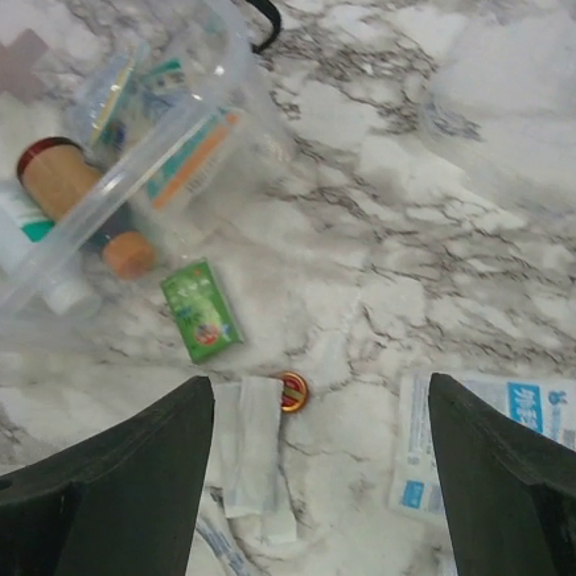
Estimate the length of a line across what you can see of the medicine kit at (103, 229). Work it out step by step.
Physical size ≈ 23.7 cm
Endpoints: (103, 29), (103, 348)
Size in pixels = 348 − 29 = 319 px
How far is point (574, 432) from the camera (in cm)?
27.6
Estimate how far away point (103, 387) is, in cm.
35.1
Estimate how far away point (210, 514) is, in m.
0.321
